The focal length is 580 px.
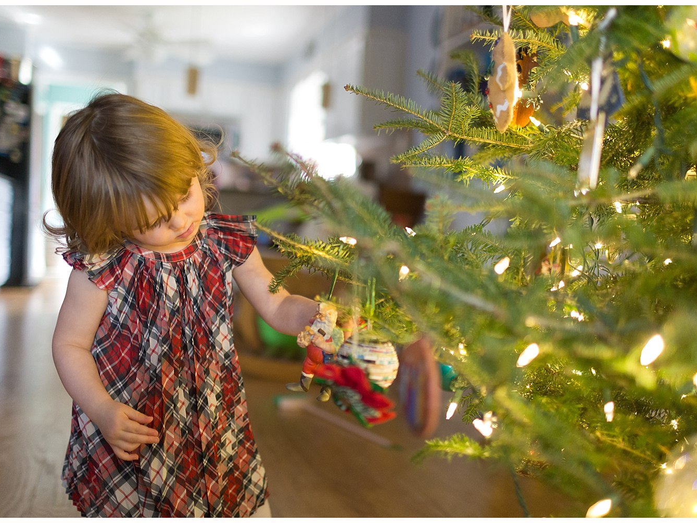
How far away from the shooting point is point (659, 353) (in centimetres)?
46

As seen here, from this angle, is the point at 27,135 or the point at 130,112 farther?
the point at 27,135

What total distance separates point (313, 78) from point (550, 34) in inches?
220

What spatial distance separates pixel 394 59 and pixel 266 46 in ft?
8.19

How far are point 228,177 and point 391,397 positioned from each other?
15.2 ft

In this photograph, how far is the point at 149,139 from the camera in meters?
0.72

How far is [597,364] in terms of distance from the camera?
0.52 meters

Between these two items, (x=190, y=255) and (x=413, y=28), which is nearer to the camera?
(x=190, y=255)

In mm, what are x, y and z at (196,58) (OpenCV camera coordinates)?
(-1739, -2319, 6650)

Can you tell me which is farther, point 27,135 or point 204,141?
point 27,135

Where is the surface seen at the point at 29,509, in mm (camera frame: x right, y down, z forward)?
(-625, 487, 1136)

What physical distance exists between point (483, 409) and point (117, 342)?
483 millimetres

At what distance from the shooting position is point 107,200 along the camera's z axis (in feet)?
2.31

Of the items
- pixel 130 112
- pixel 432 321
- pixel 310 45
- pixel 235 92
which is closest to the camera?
pixel 432 321

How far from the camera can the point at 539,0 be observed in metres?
0.52

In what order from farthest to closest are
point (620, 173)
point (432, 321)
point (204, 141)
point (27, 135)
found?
point (27, 135)
point (204, 141)
point (620, 173)
point (432, 321)

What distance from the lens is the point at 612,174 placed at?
0.47 meters

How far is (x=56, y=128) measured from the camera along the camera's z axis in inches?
270

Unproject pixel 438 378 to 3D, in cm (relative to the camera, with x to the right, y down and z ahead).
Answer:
(12, 16, 78)

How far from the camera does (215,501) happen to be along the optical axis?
0.81 metres

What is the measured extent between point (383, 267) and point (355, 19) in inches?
192

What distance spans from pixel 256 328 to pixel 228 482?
1542 mm

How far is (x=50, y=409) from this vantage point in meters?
1.76
